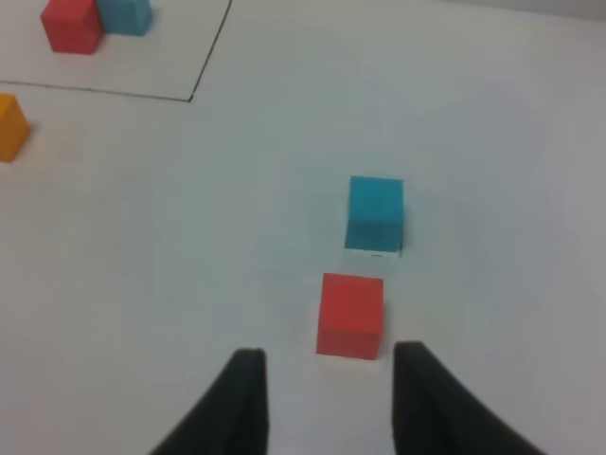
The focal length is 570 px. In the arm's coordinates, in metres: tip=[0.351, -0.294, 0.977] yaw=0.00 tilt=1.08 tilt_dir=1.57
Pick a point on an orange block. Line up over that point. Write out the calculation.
Orange block: at (17, 133)
Where the gripper would land: below the picture
Error right in the picture ≈ -0.235 m
Error up in the picture ≈ 0.311 m
Picture right, in the arm's axes = (cos(yaw), sin(yaw)) = (cos(0.00), sin(0.00)) = (1.000, 0.000)
Picture up, in the arm's axes = (-sin(yaw), cos(yaw)) = (0.000, 1.000)
Move = error right × picture right + error up × picture up = -0.235 × (1.000, 0.000) + 0.311 × (0.000, 1.000) = (-0.235, 0.311) m
New position = tip + move = (0.351, -0.294) + (-0.235, 0.311) = (0.116, 0.017) m
Length of the move = √((-0.235)² + 0.311²) = 0.390 m
Lined up to begin with (within 0.02 m)? 0.390 ≥ 0.02, so no
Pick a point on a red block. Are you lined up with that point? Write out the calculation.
Red block: at (350, 324)
Where the gripper would land: below the picture
Error right in the picture ≈ 0.027 m
Error up in the picture ≈ 0.121 m
Picture right, in the arm's axes = (cos(yaw), sin(yaw)) = (cos(0.00), sin(0.00)) = (1.000, 0.000)
Picture up, in the arm's axes = (-sin(yaw), cos(yaw)) = (0.000, 1.000)
Move = error right × picture right + error up × picture up = 0.027 × (1.000, 0.000) + 0.121 × (0.000, 1.000) = (0.027, 0.121) m
New position = tip + move = (0.351, -0.294) + (0.027, 0.121) = (0.378, -0.173) m
Length of the move = √(0.027² + 0.121²) = 0.124 m
Lined up (within 0.02 m)? 0.124 ≥ 0.02, so no
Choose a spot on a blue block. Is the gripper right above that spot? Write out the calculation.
Blue block: at (375, 225)
Where the gripper would land: below the picture
Error right in the picture ≈ 0.050 m
Error up in the picture ≈ 0.205 m
Picture right, in the arm's axes = (cos(yaw), sin(yaw)) = (cos(0.00), sin(0.00)) = (1.000, 0.000)
Picture up, in the arm's axes = (-sin(yaw), cos(yaw)) = (0.000, 1.000)
Move = error right × picture right + error up × picture up = 0.050 × (1.000, 0.000) + 0.205 × (0.000, 1.000) = (0.050, 0.205) m
New position = tip + move = (0.351, -0.294) + (0.050, 0.205) = (0.401, -0.089) m
Length of the move = √(0.050² + 0.205²) = 0.211 m
Lined up (within 0.02 m)? 0.211 ≥ 0.02, so no
